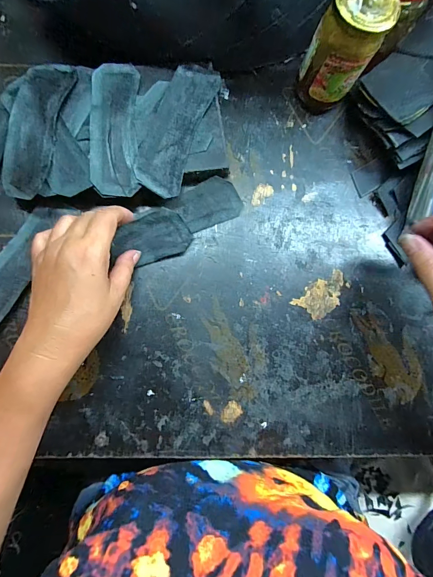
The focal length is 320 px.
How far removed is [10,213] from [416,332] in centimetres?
45.3

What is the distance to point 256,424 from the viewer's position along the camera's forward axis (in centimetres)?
33.0

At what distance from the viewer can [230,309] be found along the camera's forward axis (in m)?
0.344

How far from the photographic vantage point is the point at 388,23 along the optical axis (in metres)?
0.277

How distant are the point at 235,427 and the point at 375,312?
0.193m

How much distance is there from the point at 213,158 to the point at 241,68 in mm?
134

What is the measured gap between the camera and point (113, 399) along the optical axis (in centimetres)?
32.3

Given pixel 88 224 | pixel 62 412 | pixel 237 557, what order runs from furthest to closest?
pixel 62 412
pixel 88 224
pixel 237 557

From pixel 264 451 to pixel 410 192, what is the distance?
32.0cm

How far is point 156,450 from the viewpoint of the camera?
32.1cm

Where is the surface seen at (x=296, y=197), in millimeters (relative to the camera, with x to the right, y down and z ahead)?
(91, -104, 366)

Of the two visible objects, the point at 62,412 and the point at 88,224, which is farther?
the point at 62,412

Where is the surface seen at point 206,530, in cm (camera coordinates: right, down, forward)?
(-0.7, 17.0, 23.2)

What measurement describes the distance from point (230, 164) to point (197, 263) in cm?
12.1

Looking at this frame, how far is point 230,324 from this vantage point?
1.121 ft

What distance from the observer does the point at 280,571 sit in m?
0.196

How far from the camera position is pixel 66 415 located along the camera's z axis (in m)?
0.313

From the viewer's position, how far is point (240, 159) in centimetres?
36.6

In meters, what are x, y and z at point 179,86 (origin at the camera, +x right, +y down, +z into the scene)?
(-0.040, -0.217, 0.341)

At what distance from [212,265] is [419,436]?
28.0cm

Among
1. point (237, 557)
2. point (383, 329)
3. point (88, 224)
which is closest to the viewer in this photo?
point (237, 557)

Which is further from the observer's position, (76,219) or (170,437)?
(170,437)
